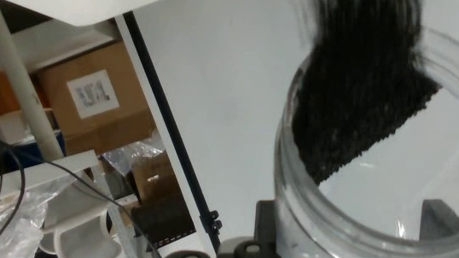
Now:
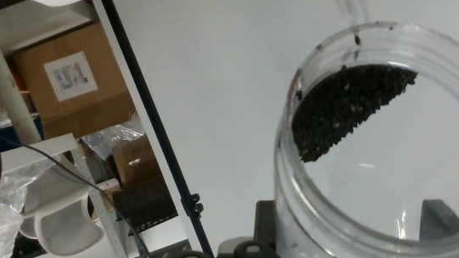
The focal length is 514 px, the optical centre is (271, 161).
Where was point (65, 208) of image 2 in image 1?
[84, 224]
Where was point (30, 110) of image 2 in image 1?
[53, 127]
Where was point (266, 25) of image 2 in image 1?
[285, 43]
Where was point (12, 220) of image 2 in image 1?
[32, 236]
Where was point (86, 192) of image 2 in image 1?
[105, 208]
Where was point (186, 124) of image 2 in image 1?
[205, 141]
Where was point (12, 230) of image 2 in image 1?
[32, 245]
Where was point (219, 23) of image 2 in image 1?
[239, 42]
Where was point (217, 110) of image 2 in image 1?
[236, 127]
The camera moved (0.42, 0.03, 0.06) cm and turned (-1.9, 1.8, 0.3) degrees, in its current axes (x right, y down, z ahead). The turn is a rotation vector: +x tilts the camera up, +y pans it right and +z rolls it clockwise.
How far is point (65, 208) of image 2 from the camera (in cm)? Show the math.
Match in image 1: (84, 224)
Lens distortion: small
With the camera's turn undone = (84, 224) rotated by (1.9, -1.8, -0.3) degrees = (66, 208)
Disparity in x = 66 − 65 = 1 px, too small to triangulate
Depth by eye ≈ 216.8 cm
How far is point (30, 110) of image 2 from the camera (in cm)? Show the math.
Match in image 1: (53, 127)
Lens distortion: small
With the camera's turn undone = (53, 127) rotated by (1.9, -1.8, -0.3) degrees = (33, 110)
Disparity in x = 33 − 30 = 3 px, too small to triangulate
Depth by eye ≈ 126.9 cm
